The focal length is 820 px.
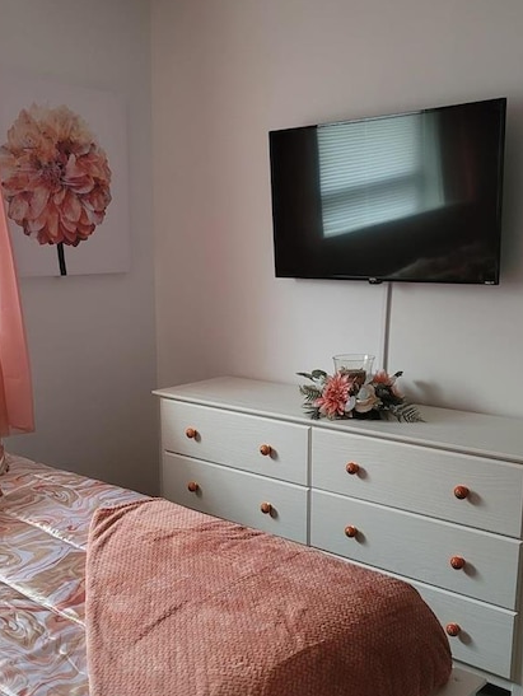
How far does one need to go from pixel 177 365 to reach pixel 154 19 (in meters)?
1.56

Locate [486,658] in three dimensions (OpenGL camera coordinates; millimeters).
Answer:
(693, -954, -2475)

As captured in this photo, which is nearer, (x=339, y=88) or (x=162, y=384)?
(x=339, y=88)

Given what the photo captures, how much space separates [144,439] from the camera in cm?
394

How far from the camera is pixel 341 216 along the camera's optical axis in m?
3.14

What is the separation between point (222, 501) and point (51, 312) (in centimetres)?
110

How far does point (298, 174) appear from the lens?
128 inches

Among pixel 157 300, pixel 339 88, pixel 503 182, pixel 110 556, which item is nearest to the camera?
pixel 110 556

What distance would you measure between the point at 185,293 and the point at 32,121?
1.00 meters

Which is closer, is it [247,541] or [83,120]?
[247,541]

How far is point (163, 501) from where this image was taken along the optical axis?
242 cm

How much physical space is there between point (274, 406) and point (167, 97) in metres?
1.61

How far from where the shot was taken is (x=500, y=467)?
2394 mm

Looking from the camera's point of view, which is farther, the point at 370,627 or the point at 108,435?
the point at 108,435

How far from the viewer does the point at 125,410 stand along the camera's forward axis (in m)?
3.82

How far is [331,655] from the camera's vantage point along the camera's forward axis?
62.7 inches

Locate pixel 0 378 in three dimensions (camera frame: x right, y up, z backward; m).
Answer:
(-1.01, -0.12, -3.12)

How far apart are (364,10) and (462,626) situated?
2201 mm

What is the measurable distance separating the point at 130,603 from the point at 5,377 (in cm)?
159

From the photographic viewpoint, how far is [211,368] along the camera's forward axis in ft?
12.4

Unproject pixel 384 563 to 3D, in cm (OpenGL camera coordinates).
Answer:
(41, -72, -271)

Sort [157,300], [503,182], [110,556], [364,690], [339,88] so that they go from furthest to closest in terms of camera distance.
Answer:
[157,300], [339,88], [503,182], [110,556], [364,690]

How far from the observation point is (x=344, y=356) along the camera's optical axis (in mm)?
3056
